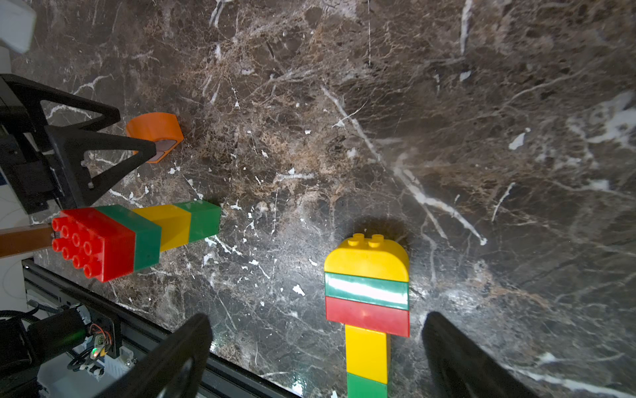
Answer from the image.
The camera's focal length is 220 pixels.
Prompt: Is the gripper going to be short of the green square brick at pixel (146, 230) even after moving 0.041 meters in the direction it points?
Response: Yes.

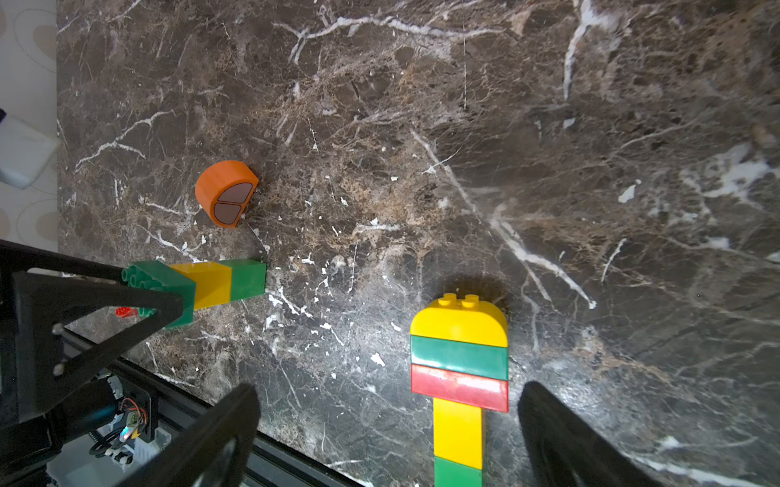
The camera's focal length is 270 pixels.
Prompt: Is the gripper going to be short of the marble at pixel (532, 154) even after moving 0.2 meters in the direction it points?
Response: No.

